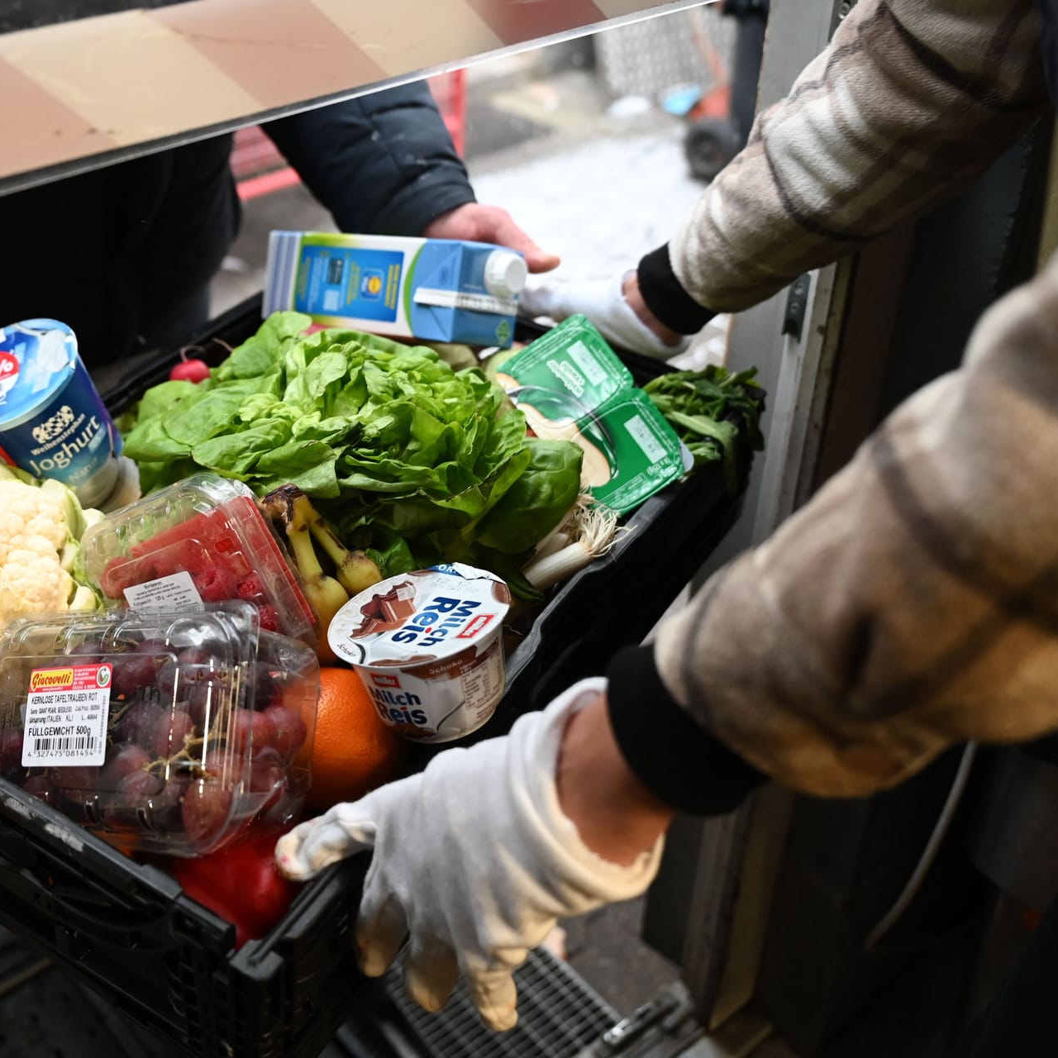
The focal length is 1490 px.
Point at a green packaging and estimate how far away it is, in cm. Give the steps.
Pixel: (594, 412)
Endpoints: (531, 345), (663, 488)
Apparent size = √((663 - 531)² + (488 - 345)²) = 195 px
True size ≈ 13.1 cm
Depth = focal length · true size / apparent size = 1490 · 13.1 / 195 = 100.1 cm
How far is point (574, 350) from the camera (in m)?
1.031
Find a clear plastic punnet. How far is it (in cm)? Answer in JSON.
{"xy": [153, 724], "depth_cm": 79.6}
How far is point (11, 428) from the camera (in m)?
0.939
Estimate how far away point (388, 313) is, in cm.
107.6
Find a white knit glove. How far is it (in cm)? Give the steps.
Pixel: (470, 863)
Endpoints: (356, 930), (604, 688)
Apparent size = √((604 - 356)² + (930 - 688)²) = 347 px
True size ≈ 16.7 cm
Depth = focal length · true size / apparent size = 1490 · 16.7 / 347 = 71.7 cm
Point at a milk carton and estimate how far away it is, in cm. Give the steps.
Pixel: (396, 286)
Endpoints: (269, 270), (517, 298)
Apparent size = √((517 - 269)² + (298 - 270)²) = 250 px
True size ≈ 18.0 cm
Depth = focal length · true size / apparent size = 1490 · 18.0 / 250 = 107.3 cm
